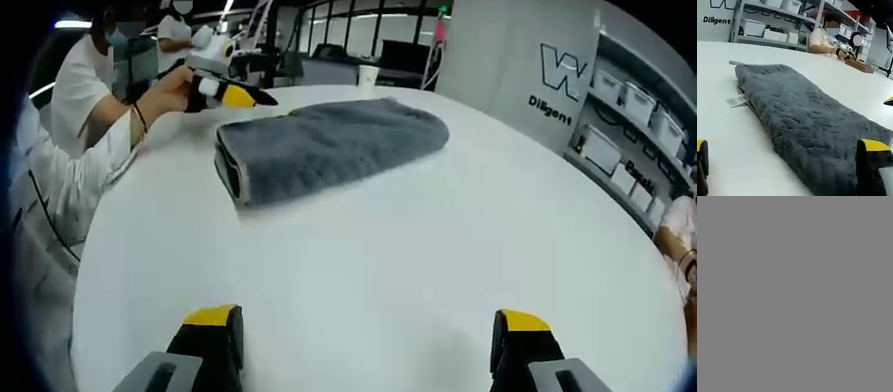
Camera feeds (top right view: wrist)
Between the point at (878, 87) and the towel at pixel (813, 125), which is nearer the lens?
The towel at pixel (813, 125)
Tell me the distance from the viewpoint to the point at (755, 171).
125 millimetres
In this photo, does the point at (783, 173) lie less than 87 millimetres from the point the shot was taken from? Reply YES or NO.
NO
